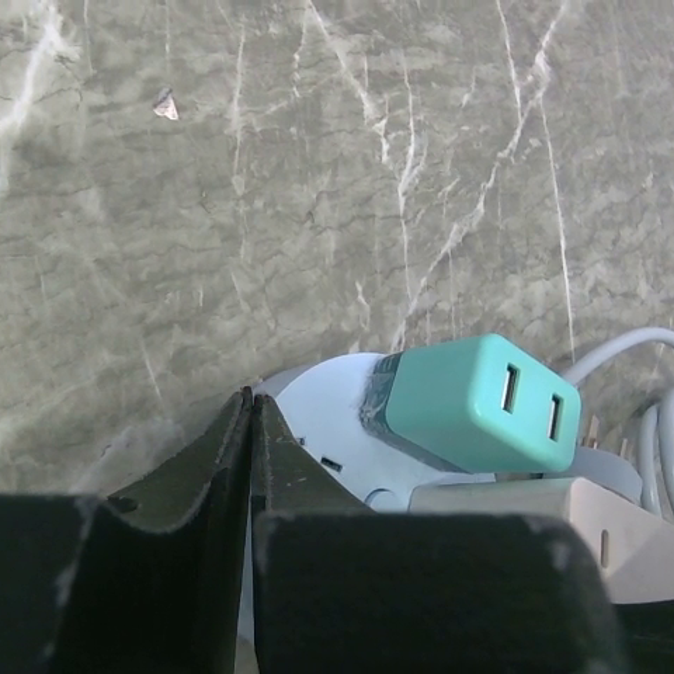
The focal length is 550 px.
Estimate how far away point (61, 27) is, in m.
0.181
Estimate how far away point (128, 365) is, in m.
0.170
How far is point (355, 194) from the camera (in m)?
0.225
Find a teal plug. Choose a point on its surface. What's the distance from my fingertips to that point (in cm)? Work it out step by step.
Where the fingertips would meet: at (252, 406), depth ≈ 14.9 cm
Teal plug: at (475, 403), depth ≈ 13.0 cm
Forward = object depth − fingertip depth = 13.0 − 14.9 = -1.9 cm
Right of the fingertips ≈ 5.3 cm
Down from the fingertips ≈ -0.3 cm
Distance = √(forward² + right² + down²) = √((-1.9)² + 5.3² + (-0.3)²) = 5.6 cm
